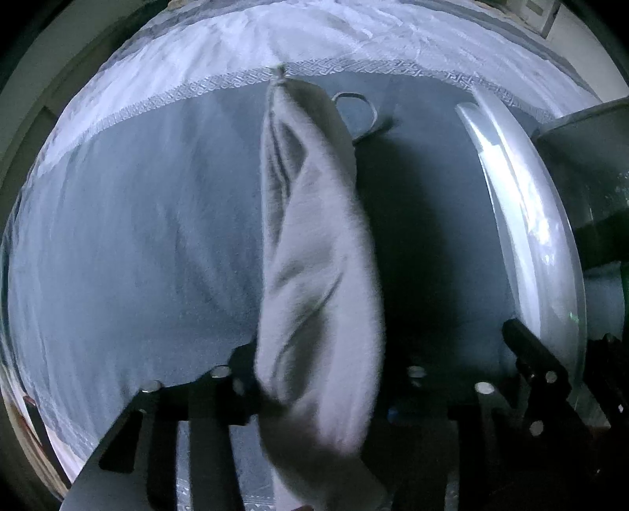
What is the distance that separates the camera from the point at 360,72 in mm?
152

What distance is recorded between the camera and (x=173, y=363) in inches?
4.60

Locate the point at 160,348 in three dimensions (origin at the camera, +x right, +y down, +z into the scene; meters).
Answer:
(-0.091, 0.046, 0.119)

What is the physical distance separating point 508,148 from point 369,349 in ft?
0.460

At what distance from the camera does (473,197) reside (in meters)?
0.123

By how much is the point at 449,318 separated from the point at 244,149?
15.7 centimetres

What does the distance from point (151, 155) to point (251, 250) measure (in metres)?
0.130

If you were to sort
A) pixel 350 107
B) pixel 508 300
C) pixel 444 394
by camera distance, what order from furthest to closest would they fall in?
1. pixel 350 107
2. pixel 508 300
3. pixel 444 394

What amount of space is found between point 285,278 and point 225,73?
221mm

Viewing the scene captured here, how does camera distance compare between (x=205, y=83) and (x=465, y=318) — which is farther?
(x=205, y=83)

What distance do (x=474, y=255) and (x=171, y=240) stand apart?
0.179m

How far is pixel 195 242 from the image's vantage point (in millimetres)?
129

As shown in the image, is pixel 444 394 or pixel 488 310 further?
pixel 488 310

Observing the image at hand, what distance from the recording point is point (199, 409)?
0.201ft

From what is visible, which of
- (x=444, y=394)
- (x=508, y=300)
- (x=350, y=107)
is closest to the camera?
(x=444, y=394)

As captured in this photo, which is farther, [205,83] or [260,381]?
[205,83]

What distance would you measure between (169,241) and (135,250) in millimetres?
31

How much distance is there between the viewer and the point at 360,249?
70mm

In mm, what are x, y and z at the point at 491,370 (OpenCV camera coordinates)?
(97, 55, 100)

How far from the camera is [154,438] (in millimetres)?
49

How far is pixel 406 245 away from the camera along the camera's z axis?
0.119m

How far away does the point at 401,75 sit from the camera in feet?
0.491

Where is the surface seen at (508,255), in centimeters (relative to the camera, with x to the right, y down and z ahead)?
(11.5, -0.8, 11.2)
